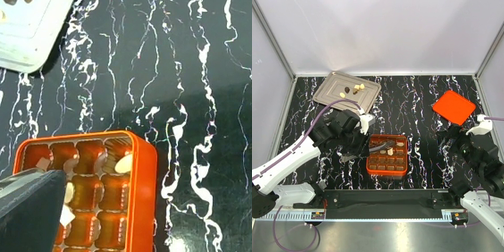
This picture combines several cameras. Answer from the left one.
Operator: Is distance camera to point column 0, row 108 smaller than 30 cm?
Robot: No.
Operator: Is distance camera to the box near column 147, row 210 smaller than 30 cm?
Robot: No.
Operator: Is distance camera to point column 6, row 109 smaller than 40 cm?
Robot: No.
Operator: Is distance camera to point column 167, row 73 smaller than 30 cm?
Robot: No.
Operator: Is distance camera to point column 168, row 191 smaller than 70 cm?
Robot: Yes.
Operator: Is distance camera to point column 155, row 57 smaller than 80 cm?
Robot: Yes.
